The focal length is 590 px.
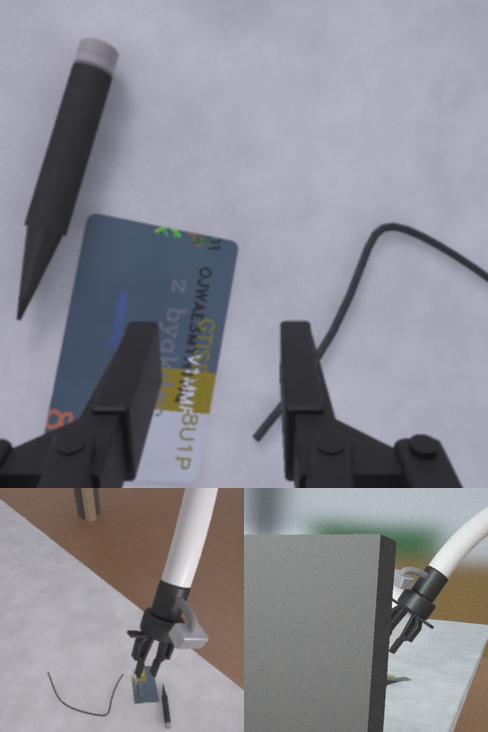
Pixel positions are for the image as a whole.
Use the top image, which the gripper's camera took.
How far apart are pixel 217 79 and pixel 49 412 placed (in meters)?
0.13

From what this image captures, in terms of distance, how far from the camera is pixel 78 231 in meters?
0.20

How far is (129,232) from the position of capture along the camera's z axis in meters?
0.20

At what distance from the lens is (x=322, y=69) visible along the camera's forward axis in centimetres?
22.6

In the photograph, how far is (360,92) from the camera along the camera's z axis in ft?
0.76

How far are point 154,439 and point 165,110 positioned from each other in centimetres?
11.3

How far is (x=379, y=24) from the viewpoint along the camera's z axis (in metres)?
0.23

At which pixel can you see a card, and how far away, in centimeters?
(167,294), 20.4 centimeters

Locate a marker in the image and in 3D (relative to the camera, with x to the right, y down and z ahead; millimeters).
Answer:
(66, 160), at (-54, -26, 181)

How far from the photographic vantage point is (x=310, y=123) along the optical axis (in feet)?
0.74

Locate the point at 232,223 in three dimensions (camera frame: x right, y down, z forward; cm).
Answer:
(-0.4, -0.7, 21.3)

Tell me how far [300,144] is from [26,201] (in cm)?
10.0

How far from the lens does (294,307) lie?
222 millimetres

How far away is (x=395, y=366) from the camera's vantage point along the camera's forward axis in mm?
238

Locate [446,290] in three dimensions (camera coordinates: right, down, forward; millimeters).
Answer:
(86, 20, 247)
